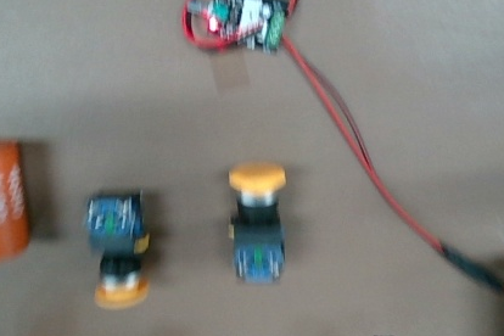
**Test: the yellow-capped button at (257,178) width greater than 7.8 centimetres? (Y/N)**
N

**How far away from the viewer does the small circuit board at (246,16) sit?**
In this image, the depth of the small circuit board at (246,16) is roughly 30.7 centimetres.

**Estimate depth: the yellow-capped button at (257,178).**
Looking through the camera, the yellow-capped button at (257,178) is about 32.0 centimetres away.

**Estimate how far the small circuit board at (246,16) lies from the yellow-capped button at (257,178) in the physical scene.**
Measured in 3D, the distance from the yellow-capped button at (257,178) to the small circuit board at (246,16) is 10.7 centimetres.

